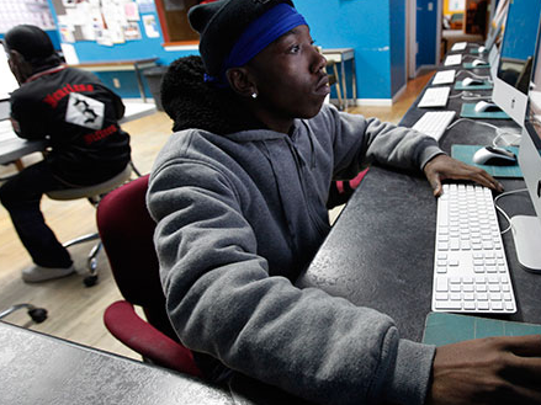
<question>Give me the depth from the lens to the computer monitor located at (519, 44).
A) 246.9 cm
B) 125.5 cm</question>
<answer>B</answer>
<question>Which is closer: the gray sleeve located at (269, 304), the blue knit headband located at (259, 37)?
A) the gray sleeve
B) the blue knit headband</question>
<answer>A</answer>
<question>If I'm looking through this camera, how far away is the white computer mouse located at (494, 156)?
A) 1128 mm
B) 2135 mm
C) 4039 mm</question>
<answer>A</answer>
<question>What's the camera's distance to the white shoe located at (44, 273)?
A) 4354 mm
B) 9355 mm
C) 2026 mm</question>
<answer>C</answer>
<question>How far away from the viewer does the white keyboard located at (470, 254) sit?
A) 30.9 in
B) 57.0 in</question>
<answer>A</answer>
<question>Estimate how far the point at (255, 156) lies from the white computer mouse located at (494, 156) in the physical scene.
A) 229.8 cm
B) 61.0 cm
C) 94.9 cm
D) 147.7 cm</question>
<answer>B</answer>
